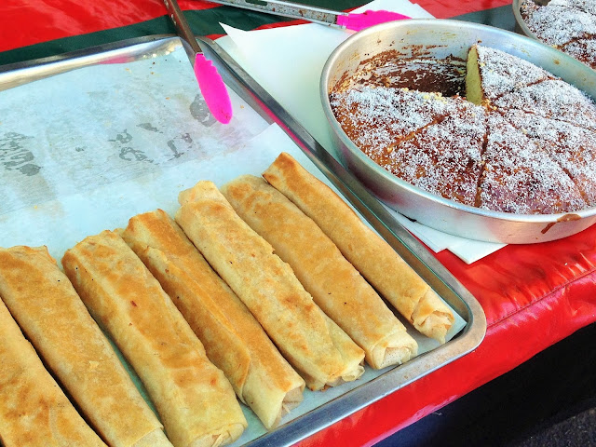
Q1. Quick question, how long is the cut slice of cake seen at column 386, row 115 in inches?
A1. 5.2 inches

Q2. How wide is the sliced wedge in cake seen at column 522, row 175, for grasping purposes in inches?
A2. 4.1 inches

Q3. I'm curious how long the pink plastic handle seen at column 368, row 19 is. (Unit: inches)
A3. 3.7 inches

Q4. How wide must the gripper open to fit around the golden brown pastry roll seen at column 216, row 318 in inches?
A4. 1.8 inches

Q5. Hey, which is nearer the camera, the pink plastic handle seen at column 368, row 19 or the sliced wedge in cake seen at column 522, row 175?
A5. The sliced wedge in cake

